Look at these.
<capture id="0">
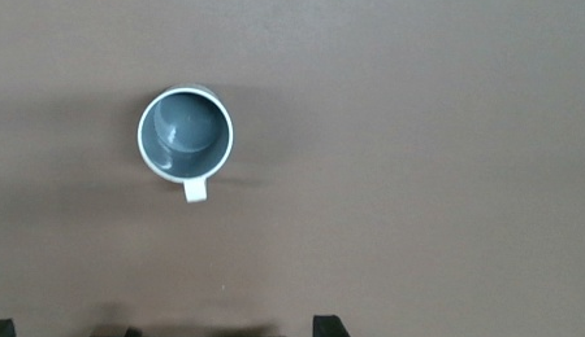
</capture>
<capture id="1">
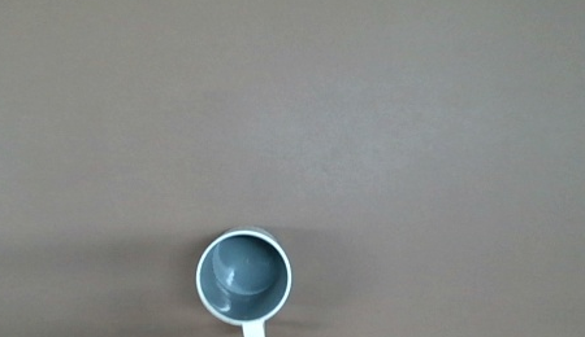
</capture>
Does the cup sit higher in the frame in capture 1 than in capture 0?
No.
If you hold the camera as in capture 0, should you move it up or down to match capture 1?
Up.
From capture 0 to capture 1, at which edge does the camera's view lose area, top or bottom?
Bottom.
